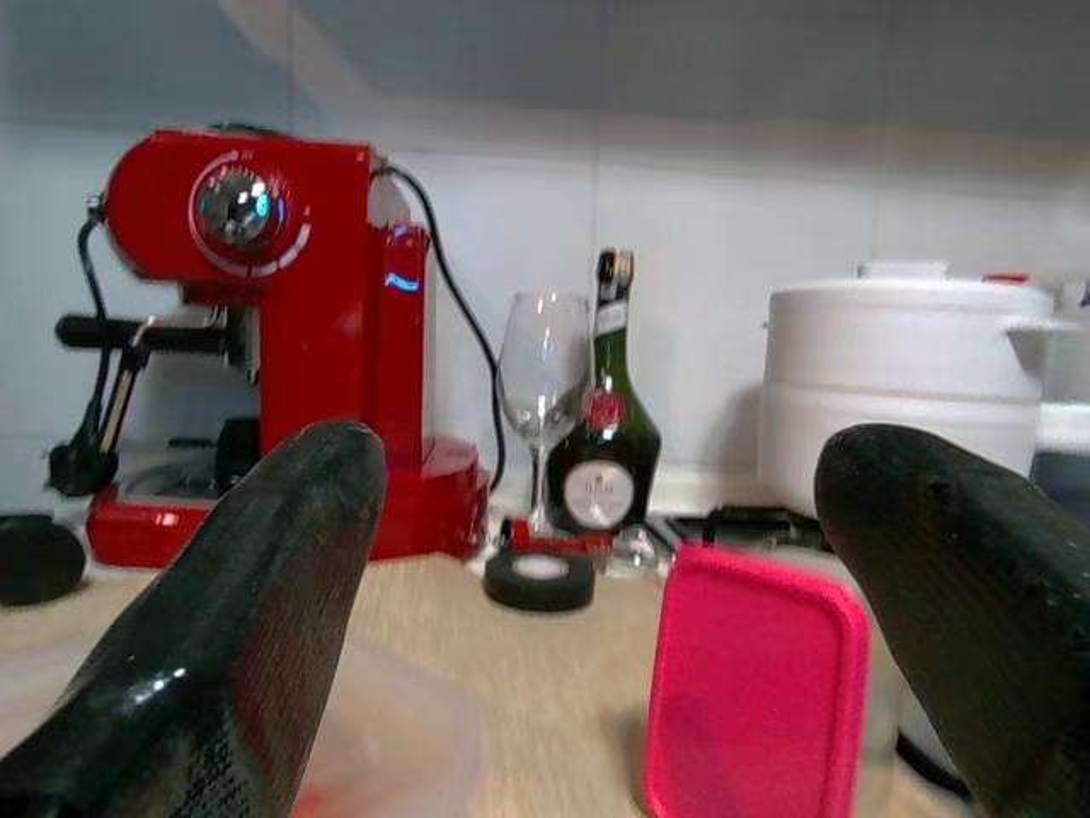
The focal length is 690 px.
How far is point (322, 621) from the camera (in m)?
0.075
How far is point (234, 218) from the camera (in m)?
0.436
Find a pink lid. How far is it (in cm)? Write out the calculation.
Location: (750, 702)
Endpoints: (653, 678), (866, 703)
Size in pixels = √((866 − 653)² + (703 − 678)²) = 214 px
True size ≈ 6.7 cm
Depth = focal length × true size / size in pixels = 690 × 6.7 / 214 = 21.6 cm
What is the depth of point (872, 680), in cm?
19.2
